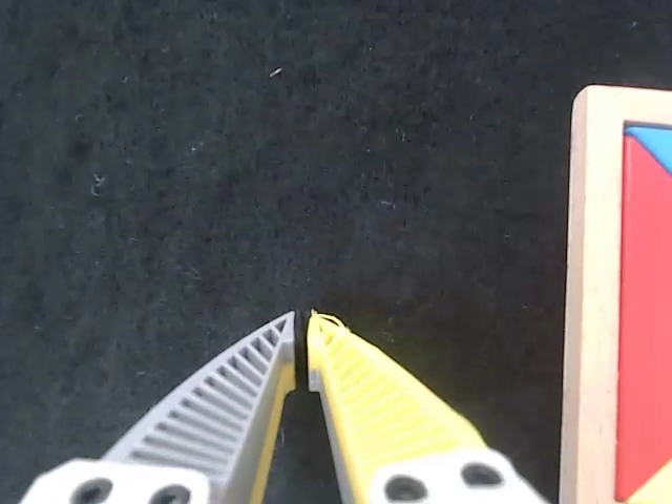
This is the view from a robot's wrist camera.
Estimate the distance from the camera to the spot at pixel x=147, y=307. -> 13.9 cm
What's the distance to the spot at pixel x=317, y=133 from the camera position? -> 14.3 cm
Give me the range from the camera to the spot at pixel x=541, y=102. -> 14.1 cm
Where along the depth axis is the spot at pixel x=71, y=133, counting from the camera? -> 14.5 cm
Looking at this photo, what's the depth of the spot at pixel x=471, y=303? -> 13.6 cm
What's the depth of the spot at pixel x=580, y=191 in this frame? -> 13.5 cm
What's the distance to the spot at pixel x=631, y=90 from the camera position? -> 13.6 cm
